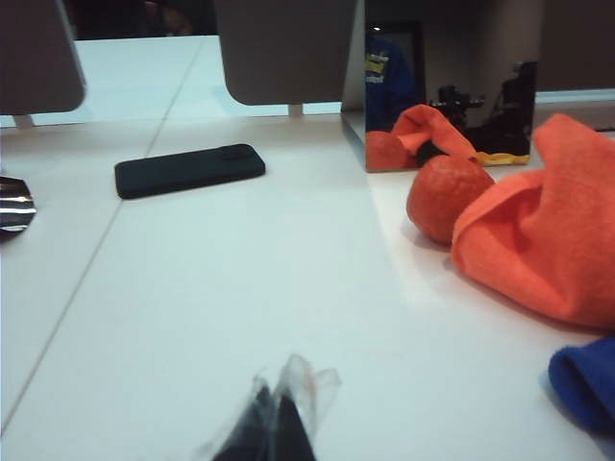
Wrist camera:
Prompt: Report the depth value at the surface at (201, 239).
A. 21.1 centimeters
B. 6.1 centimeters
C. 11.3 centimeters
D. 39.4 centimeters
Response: D

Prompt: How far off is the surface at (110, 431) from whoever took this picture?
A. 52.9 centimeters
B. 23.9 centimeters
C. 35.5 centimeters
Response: B

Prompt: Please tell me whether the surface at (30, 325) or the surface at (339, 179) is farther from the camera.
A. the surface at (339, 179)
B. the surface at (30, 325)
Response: A

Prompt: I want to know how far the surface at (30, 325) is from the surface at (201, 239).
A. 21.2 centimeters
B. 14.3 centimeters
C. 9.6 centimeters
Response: B

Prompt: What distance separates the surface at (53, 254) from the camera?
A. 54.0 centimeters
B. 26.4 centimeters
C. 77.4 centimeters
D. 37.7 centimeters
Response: D

